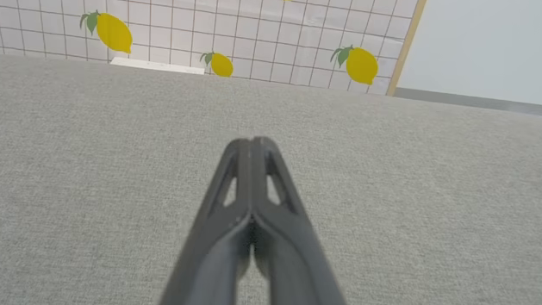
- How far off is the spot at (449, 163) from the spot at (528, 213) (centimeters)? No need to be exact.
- approximately 7 centimeters
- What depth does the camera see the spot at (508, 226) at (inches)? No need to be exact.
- approximately 13 inches
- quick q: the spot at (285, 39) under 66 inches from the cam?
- yes
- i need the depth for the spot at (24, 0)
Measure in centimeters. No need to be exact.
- approximately 86 centimeters
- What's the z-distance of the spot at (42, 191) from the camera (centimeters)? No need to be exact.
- approximately 28 centimeters
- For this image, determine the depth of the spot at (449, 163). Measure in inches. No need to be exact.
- approximately 16 inches
